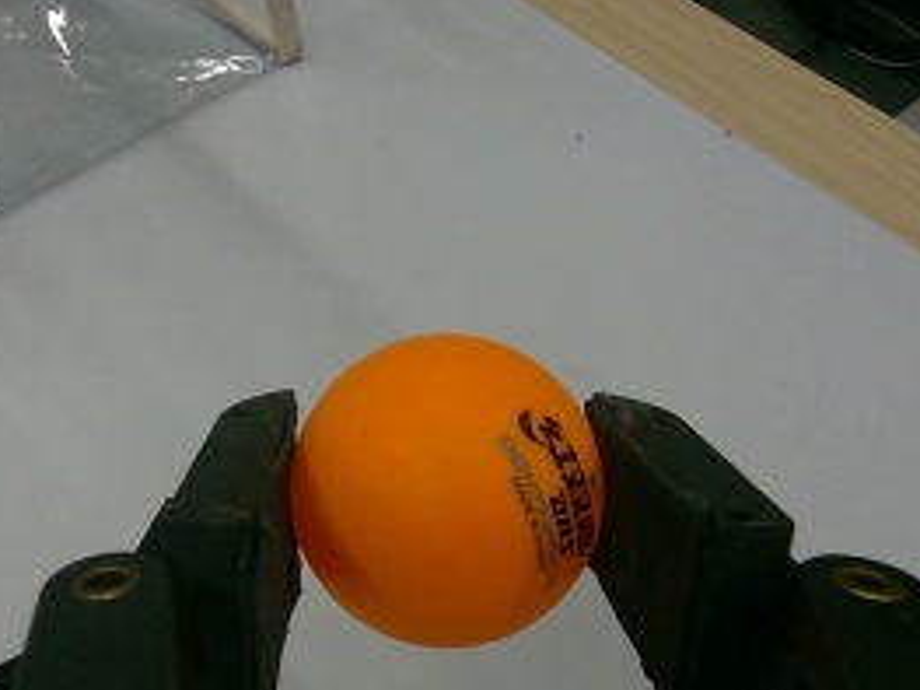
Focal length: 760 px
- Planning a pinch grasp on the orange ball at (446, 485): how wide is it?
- 3.5 centimetres
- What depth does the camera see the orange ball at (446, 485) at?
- 7.8 centimetres
